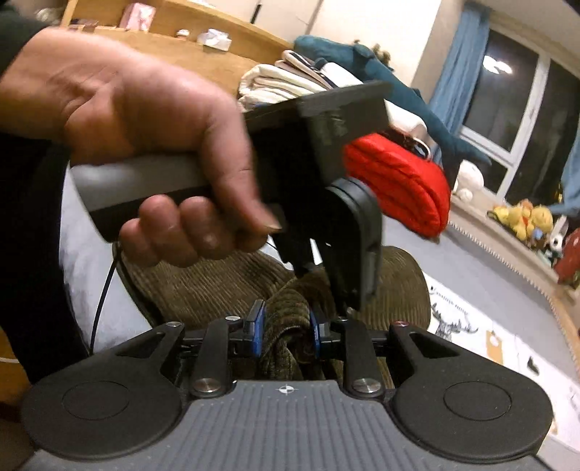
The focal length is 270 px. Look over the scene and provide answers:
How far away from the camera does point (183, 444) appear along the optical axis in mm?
37

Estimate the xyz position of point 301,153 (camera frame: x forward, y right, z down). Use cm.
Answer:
(14.0, 0.8, -4.8)

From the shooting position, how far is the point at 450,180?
3.299 feet

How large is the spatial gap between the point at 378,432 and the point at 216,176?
12.9 cm

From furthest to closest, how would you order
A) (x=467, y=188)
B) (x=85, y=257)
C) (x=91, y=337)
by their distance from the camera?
(x=467, y=188)
(x=85, y=257)
(x=91, y=337)

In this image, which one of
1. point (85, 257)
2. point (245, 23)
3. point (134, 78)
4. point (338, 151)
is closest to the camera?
point (134, 78)

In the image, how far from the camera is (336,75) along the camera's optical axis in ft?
3.607

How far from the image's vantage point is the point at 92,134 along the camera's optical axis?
10.8cm

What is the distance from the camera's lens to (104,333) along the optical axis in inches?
10.37

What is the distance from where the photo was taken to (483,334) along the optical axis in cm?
49.9

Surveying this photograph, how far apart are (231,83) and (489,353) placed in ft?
5.105

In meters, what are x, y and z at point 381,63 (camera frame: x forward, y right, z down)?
(1.094, 0.476, -0.905)

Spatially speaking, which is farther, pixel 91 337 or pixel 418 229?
pixel 418 229

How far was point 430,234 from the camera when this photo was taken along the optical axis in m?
0.923

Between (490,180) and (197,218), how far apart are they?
8.097 ft

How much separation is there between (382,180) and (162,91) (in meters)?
0.965

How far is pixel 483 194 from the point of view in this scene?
159.2 centimetres

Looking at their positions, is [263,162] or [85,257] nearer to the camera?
[263,162]

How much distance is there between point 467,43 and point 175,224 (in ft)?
8.274

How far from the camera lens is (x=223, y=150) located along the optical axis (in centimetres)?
13.0

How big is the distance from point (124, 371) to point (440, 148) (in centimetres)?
127.4

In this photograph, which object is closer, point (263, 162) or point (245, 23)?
point (263, 162)

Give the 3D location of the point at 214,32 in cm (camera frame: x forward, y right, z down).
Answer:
(97.8, -34.6, -100.8)
